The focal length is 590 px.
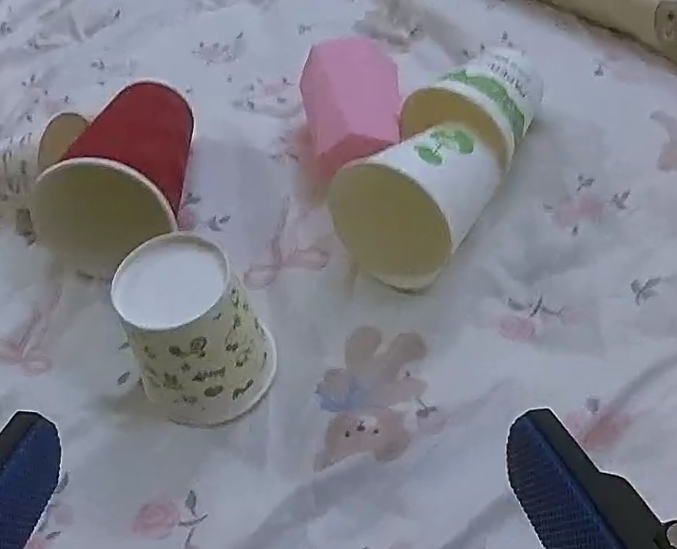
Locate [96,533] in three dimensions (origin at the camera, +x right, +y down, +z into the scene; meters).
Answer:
(-0.108, 0.120, 0.232)

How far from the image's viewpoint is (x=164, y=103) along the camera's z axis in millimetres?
354

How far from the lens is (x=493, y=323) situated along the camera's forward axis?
11.28 inches

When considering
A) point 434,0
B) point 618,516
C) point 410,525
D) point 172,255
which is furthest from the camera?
point 434,0

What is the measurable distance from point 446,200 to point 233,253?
0.13 m

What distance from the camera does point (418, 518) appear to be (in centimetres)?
22.1

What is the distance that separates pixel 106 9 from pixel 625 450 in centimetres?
62.7

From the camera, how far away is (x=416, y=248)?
0.29 m

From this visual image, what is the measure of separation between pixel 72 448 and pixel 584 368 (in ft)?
0.83

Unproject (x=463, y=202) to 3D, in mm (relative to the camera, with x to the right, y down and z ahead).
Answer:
(61, -34, 278)

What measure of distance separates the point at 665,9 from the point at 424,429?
0.35 m

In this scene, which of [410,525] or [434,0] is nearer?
[410,525]

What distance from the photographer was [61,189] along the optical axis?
0.939 feet

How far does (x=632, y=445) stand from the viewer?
22.8cm

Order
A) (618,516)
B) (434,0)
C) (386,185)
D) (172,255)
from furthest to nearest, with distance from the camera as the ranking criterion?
(434,0) > (386,185) > (172,255) > (618,516)

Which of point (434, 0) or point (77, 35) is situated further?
point (77, 35)

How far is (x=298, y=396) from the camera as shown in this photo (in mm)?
272

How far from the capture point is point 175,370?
0.24m

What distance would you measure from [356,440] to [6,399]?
19.1cm

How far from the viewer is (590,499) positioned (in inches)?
3.23

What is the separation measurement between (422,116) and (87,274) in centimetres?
21.9

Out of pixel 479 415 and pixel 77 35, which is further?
pixel 77 35

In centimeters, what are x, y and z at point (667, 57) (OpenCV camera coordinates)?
(25.6, -16.1, 37.5)
